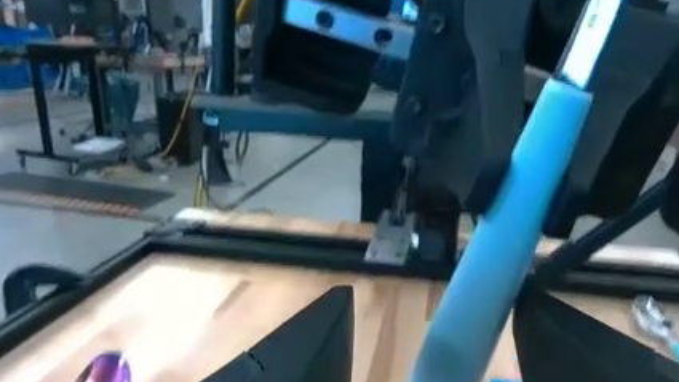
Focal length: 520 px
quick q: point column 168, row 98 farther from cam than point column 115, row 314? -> yes
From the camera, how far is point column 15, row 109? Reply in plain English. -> 551.2 cm from the camera.
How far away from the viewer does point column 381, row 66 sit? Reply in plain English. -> Somewhere near 17.6 cm.
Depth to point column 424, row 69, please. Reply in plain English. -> Roughly 15.0 cm.
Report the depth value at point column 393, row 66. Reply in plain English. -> The camera is 17.1 cm from point column 393, row 66.
